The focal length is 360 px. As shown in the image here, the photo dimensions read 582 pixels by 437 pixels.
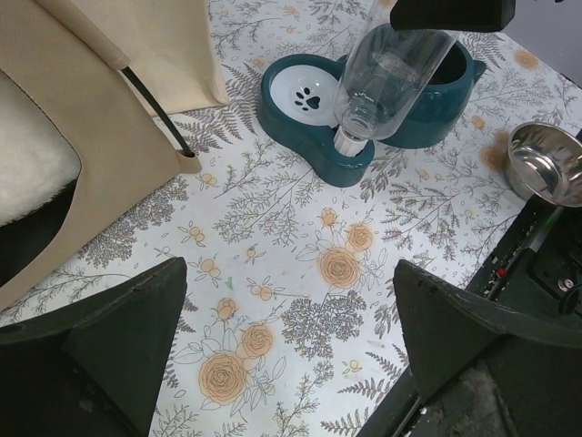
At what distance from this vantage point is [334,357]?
31.8 centimetres

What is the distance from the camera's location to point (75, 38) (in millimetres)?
213

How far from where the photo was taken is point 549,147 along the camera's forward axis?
0.448 meters

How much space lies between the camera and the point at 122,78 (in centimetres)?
24.9

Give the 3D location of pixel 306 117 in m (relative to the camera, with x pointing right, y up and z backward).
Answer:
(0.015, 0.113, -0.386)

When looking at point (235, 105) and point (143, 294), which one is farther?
point (235, 105)

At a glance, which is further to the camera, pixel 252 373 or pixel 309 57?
pixel 309 57

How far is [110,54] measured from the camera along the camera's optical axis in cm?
22.5

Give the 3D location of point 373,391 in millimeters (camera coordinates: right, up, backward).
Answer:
(72, -150, -312)

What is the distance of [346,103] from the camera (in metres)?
0.311

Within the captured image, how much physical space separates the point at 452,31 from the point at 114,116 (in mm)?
247

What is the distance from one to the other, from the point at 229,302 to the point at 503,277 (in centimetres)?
29.5

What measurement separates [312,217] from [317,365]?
14.4cm

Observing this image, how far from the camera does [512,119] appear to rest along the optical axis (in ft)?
1.571

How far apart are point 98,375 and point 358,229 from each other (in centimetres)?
31.3

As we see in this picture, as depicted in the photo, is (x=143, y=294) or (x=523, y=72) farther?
(x=523, y=72)

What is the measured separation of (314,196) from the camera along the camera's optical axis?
38.1cm
